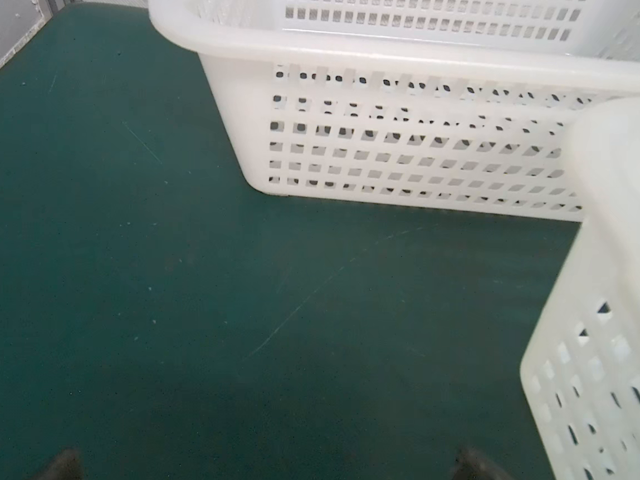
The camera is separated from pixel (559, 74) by 13.7 cm.
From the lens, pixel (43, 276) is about 17.3 cm away.
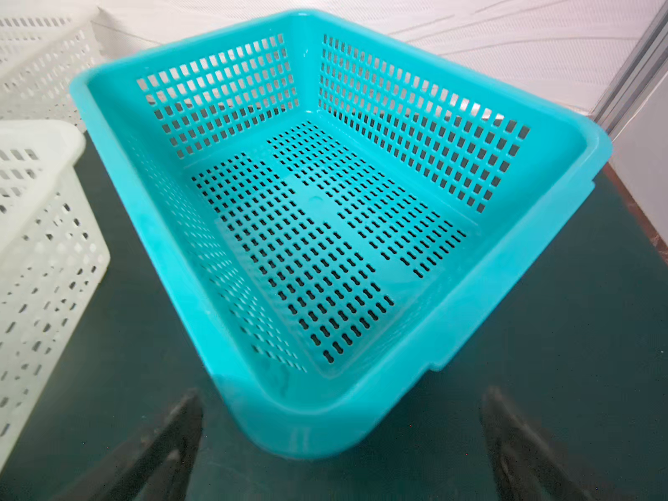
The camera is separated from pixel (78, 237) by 20.6 cm.
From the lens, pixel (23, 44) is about 40.6 cm away.
